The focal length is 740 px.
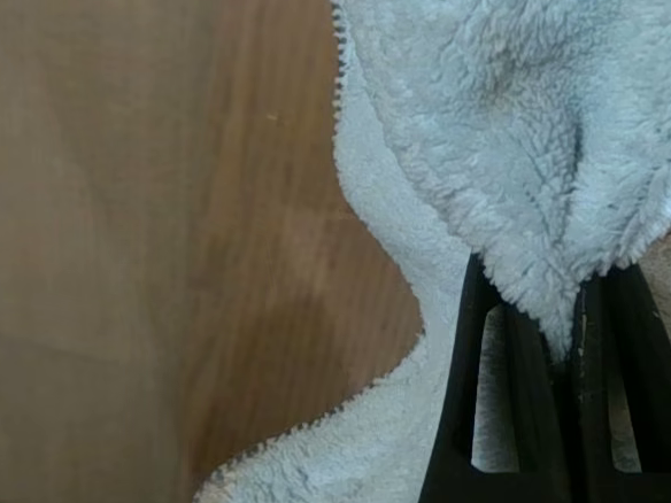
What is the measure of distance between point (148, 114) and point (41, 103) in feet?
0.189

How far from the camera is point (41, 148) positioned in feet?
1.425

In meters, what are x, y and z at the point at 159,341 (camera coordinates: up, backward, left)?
(-0.053, -0.462, 0.102)

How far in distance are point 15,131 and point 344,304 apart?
7.74 inches

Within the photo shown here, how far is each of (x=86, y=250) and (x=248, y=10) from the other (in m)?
0.169

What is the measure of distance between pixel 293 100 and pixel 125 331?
0.580 feet

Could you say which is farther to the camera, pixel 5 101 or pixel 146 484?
pixel 146 484

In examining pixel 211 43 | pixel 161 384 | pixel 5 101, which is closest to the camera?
pixel 211 43

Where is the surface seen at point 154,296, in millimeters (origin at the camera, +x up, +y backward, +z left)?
(-26, -452, 102)

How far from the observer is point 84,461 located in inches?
20.03

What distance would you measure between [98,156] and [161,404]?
0.155 m

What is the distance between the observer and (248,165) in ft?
1.340

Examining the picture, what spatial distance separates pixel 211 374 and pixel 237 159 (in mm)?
135

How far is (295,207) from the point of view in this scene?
410 mm

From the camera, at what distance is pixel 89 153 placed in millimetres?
429

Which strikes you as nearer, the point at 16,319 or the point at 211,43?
the point at 211,43

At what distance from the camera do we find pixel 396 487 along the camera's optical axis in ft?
0.456

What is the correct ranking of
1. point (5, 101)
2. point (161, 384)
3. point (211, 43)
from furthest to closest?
point (161, 384) > point (5, 101) > point (211, 43)

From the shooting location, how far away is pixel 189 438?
0.483 meters

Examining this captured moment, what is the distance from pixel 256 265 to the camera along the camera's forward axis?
429mm

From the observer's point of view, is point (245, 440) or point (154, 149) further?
point (245, 440)

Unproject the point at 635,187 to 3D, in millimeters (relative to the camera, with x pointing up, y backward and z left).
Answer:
(10, -102, -44)

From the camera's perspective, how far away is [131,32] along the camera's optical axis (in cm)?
39.8
